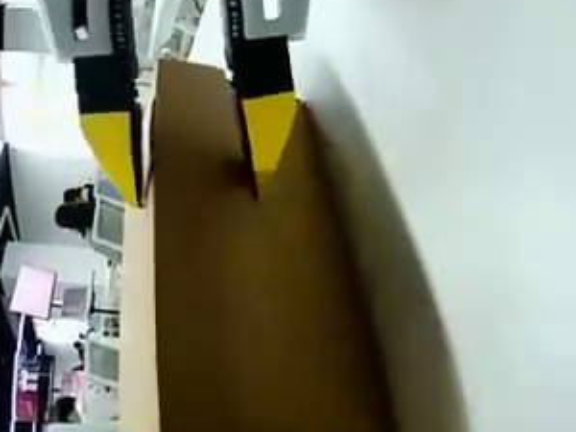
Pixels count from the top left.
Next, the distance between the point at (509, 431) and the cardboard lid at (235, 379). They're about 0.09m apart.
If you measured from the camera, would the cardboard lid at (235, 379) or the point at (37, 35) be closer? The cardboard lid at (235, 379) sits closer.
Tell me the depth offset from the point at (4, 2) to the point at (2, 137). The gap is 1.18m.
Need the farther of the point at (509, 431) and the point at (43, 275) from the camera. That's the point at (43, 275).
what depth is the point at (404, 248) at That's 0.16m.
What's the depth of the point at (480, 187) in this frame? I'd estimate 0.13m.
